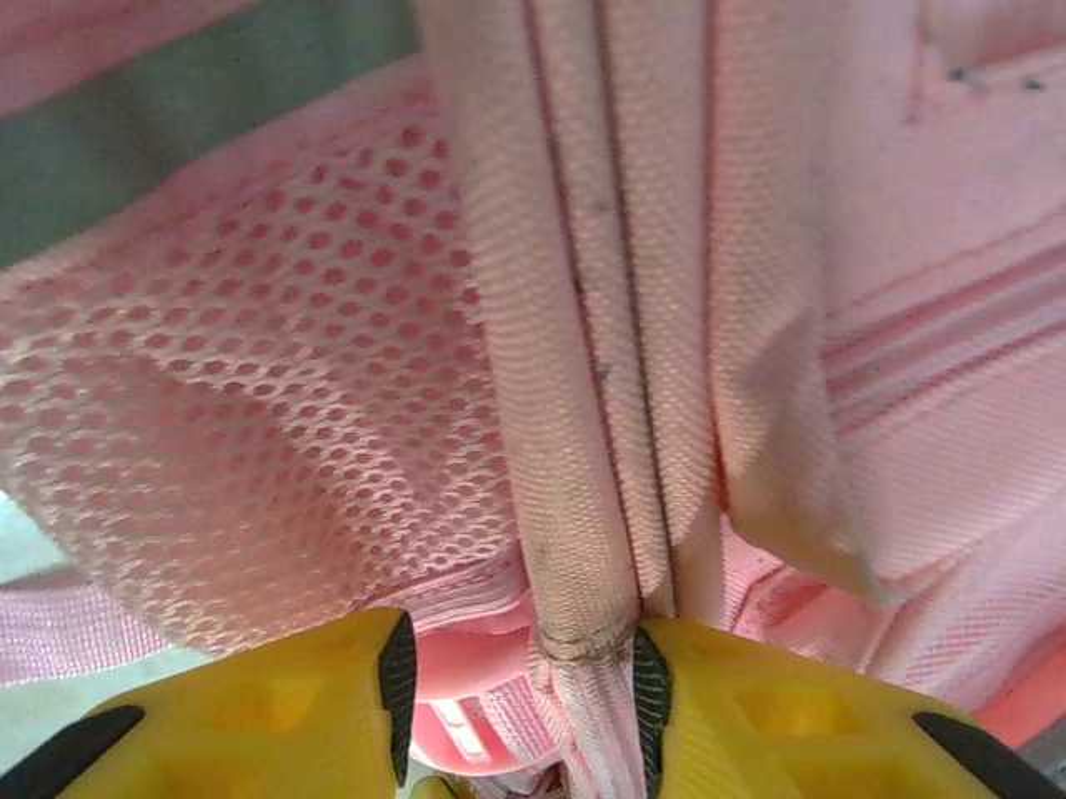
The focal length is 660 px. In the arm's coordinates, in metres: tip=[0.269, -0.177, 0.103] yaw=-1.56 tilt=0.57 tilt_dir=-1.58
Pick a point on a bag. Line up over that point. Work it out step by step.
Bag: at (538, 325)
Where the gripper would land: (484, 592)
Offset right in the picture ≈ 0.004 m
Offset up in the picture ≈ 0.046 m
Picture right, in the arm's axes = (cos(yaw), sin(yaw)) = (cos(-1.56), sin(-1.56)) = (0.011, -1.000)
Picture up, in the arm's axes = (-sin(yaw), cos(yaw)) = (1.000, 0.011)
Move = offset right × picture right + offset up × picture up = 0.004 × (0.011, -1.000) + 0.046 × (1.000, 0.011) = (0.046, -0.003) m
New position = tip + move = (0.269, -0.177) + (0.046, -0.003) = (0.315, -0.180) m
Length of the move = √(0.046² + (-0.003)²) = 0.046 m
Lined up already (within 0.02 m)? 0.046 ≥ 0.02, so no
